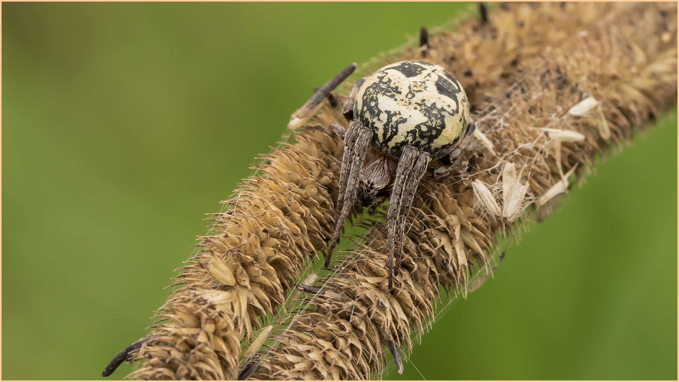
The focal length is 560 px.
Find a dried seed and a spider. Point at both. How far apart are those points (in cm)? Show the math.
Dried seed: pixel (563, 134), depth ≈ 3.6 cm
Spider: pixel (396, 140), depth ≈ 3.3 cm
Gap in the image plane ≈ 1.1 cm
Depth gap = 3.6 - 3.3 = 0.3 cm
Distance = √(gap in the image plane² + depth gap²) = √(1.1² + 0.3²) = 1.1 cm
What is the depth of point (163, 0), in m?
0.050
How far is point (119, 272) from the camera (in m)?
0.044
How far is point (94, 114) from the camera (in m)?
0.050
